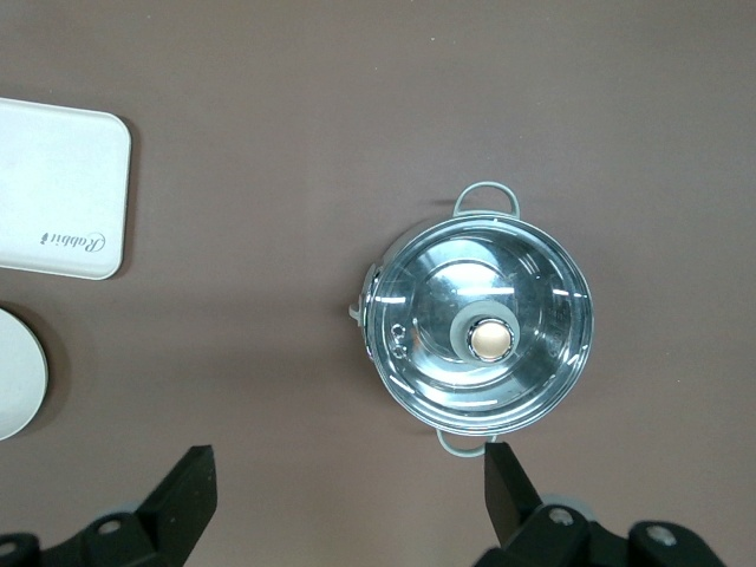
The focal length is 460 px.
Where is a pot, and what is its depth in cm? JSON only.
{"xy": [474, 312], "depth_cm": 44.7}
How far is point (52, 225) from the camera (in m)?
0.609
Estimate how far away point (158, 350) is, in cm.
62.8
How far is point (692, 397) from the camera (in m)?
0.616
